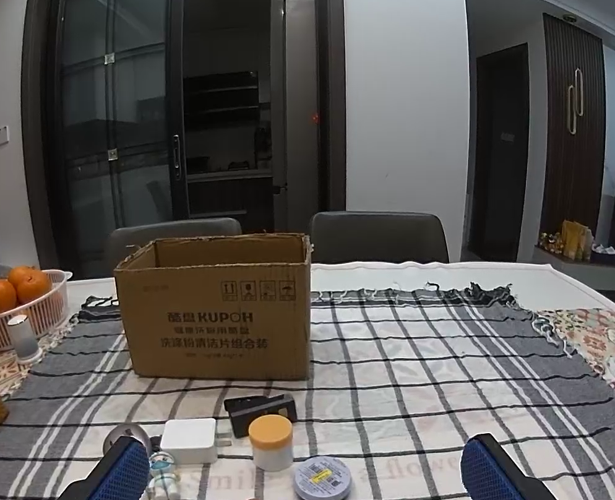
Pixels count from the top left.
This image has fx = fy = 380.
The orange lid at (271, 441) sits 29.5 centimetres from the camera.
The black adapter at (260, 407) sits 35.6 centimetres from the camera.
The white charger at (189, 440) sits 31.2 centimetres from the camera.
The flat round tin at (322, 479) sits 27.3 centimetres from the camera.
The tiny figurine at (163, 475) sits 27.1 centimetres from the camera.
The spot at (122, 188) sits 171.1 centimetres from the camera.
